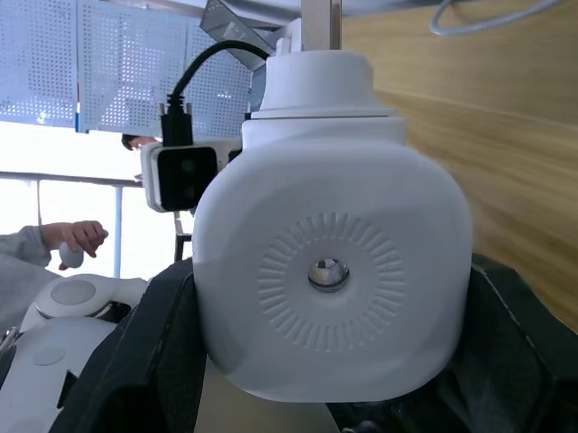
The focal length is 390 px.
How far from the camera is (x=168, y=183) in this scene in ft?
0.814

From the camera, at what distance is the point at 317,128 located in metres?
0.079

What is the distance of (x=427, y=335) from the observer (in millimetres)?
79

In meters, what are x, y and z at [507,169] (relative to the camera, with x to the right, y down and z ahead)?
(0.189, -0.040, 0.336)

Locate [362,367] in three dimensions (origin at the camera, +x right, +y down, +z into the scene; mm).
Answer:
(15, 32, 81)

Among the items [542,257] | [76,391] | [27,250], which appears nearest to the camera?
[76,391]

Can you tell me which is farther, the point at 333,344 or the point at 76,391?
the point at 333,344

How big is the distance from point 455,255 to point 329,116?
0.037 m

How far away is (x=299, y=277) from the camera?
0.259 ft

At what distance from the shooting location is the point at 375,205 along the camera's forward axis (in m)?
0.074

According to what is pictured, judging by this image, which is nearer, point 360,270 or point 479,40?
point 360,270

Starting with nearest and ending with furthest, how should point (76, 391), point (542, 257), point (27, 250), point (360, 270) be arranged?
point (76, 391), point (360, 270), point (542, 257), point (27, 250)

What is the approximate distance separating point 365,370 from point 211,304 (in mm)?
35

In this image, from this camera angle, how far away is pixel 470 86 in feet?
1.249

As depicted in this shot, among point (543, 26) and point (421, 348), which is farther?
point (543, 26)

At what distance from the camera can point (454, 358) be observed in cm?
8.7

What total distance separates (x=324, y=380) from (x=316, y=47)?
7.3 cm

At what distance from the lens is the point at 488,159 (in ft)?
1.169

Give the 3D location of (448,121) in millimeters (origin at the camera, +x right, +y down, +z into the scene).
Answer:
(166, -98, 408)

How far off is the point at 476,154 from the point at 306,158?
1.142 ft

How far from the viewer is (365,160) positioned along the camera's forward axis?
0.073 meters

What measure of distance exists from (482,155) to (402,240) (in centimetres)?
33.4

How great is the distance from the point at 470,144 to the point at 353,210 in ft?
1.152
